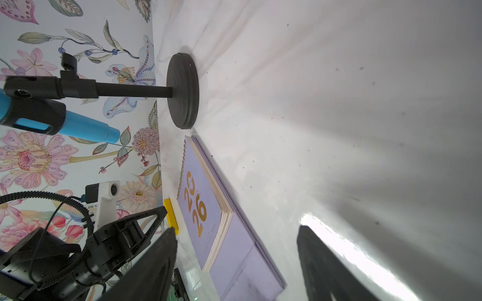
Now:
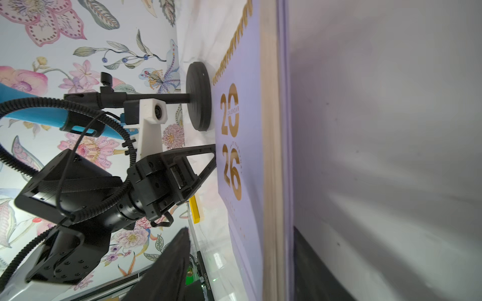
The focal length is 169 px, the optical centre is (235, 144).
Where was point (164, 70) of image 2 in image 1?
[136, 68]
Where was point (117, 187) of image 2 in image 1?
moved
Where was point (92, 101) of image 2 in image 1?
[48, 88]
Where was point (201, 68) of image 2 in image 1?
[187, 58]
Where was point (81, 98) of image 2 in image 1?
[32, 82]
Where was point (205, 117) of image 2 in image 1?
[192, 113]
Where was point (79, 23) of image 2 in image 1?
[28, 4]
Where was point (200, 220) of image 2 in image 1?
[179, 232]
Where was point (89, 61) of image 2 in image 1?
[40, 50]
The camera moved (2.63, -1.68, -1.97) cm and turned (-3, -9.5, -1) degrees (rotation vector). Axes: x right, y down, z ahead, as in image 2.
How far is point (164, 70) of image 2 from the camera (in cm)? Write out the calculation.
Match in image 1: (136, 68)
Lens distortion: small, but non-square pixels can throw off triangulation
Estimated depth ≈ 52.8 cm
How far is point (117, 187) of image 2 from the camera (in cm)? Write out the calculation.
Match in image 1: it moved, so can't triangulate
Estimated depth ≈ 22.2 cm
